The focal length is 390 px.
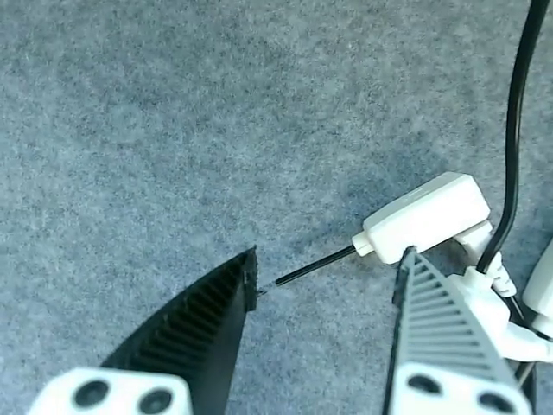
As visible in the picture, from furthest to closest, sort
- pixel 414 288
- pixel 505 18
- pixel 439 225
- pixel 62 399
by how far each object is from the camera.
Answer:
pixel 505 18, pixel 439 225, pixel 414 288, pixel 62 399

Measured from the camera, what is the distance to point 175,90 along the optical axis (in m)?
0.221

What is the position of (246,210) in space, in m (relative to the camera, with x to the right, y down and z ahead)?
(-0.015, 0.001, 0.214)

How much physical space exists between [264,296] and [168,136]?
0.344 ft

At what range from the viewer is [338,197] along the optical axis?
205mm

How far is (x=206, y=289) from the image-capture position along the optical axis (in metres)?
0.110

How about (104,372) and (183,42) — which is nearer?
(104,372)

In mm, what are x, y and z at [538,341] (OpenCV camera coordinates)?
(113, 57, 168)

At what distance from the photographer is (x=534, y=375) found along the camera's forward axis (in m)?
0.187

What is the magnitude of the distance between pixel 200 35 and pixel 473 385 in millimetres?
210

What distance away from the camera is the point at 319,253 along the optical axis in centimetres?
20.7

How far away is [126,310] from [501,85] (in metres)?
0.233

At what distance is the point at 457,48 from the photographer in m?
0.197

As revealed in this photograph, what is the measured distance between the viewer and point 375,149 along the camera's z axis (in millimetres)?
203

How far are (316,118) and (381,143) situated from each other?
3.6cm

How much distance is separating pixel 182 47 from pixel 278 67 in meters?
0.056

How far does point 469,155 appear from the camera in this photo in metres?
0.196

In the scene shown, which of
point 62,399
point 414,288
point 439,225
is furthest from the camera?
point 439,225

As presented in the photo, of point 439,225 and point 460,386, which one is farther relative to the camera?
point 439,225

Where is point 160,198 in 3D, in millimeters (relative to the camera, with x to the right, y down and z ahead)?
(-65, -6, 222)

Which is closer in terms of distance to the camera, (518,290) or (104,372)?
(104,372)

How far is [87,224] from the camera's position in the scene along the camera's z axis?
230mm

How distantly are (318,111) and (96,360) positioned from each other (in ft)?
0.627
